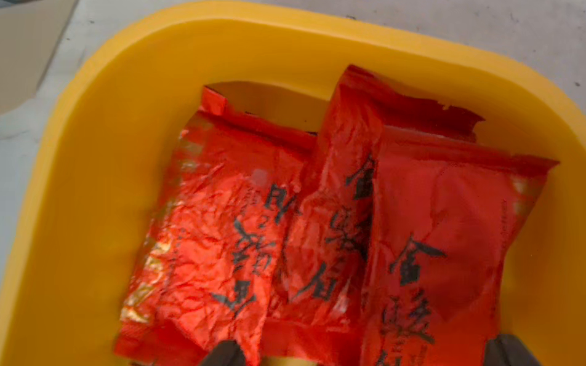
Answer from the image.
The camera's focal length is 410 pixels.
What's the z-distance of the surface at (275, 342) from the camera? (in mm) Answer: 152
Estimate how far the surface at (404, 278) lies from the surface at (216, 184) in the physical scene. (in mm) Answer: 75
depth of the surface at (54, 350)
(in mm) Answer: 148
What's the z-distance of the surface at (375, 117) from the camera? (in mm) Answer: 133
